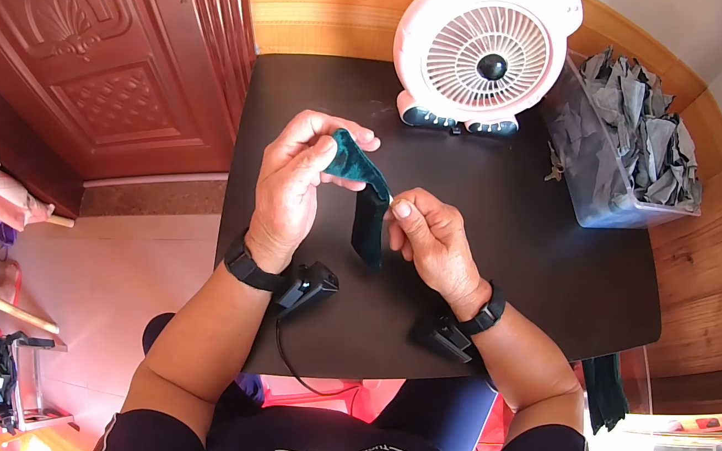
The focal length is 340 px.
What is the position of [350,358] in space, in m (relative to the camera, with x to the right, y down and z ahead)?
(-0.010, 0.157, 0.378)

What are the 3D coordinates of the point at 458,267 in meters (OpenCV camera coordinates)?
(0.095, 0.039, 0.316)

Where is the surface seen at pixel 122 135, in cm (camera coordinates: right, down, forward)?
(-77.6, -31.6, 88.6)

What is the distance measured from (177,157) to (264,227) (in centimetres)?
102.1

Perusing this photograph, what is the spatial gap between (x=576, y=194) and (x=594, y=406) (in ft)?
1.559

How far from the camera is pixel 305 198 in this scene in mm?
263

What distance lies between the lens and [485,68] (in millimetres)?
381

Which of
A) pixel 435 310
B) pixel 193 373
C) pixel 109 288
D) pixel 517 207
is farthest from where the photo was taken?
pixel 109 288

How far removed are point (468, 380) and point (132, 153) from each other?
1.228m

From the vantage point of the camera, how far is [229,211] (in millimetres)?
399

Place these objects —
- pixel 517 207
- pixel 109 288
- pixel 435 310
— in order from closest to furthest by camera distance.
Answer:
pixel 435 310 < pixel 517 207 < pixel 109 288

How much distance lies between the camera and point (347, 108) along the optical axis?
1.579ft

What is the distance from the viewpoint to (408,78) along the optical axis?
16.61 inches

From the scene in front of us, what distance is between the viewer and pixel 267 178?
9.93 inches

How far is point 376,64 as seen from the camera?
0.540 meters

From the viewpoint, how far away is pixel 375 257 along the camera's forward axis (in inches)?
14.17

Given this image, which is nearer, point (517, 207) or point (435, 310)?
point (435, 310)

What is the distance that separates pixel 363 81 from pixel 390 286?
327 millimetres

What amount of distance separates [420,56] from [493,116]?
0.552 feet

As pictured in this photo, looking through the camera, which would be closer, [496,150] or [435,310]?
[435,310]

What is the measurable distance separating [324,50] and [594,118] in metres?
0.455

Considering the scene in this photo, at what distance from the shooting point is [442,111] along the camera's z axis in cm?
47.0
